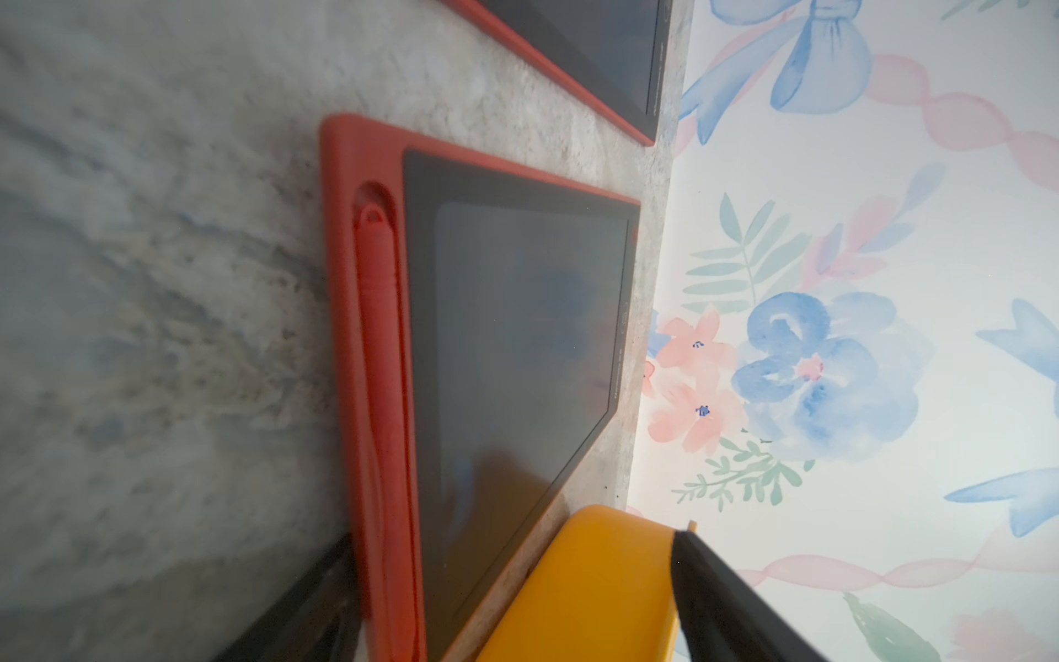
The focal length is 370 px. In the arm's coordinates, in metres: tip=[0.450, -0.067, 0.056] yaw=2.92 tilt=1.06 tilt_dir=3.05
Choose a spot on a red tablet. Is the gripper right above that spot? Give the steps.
Red tablet: at (480, 254)
Going straight down, the gripper lands at: (438, 504)
Gap right in the picture ≈ 0.026 m
Gap up in the picture ≈ 0.064 m
Picture right, in the arm's axes = (cos(yaw), sin(yaw)) = (cos(2.92), sin(2.92)) = (-0.976, 0.220)
Picture up, in the arm's axes = (-sin(yaw), cos(yaw)) = (-0.220, -0.976)
Move = gap right * picture right + gap up * picture up = 0.026 * (-0.976, 0.220) + 0.064 * (-0.220, -0.976) = (-0.039, -0.057) m
Target = tip + move = (0.450, -0.067) + (-0.039, -0.057) = (0.411, -0.124) m
Distance to move = sqrt((-0.039)^2 + (-0.057)^2) = 0.069 m
Lined up (within 0.02 m)? 0.069 >= 0.02, so no
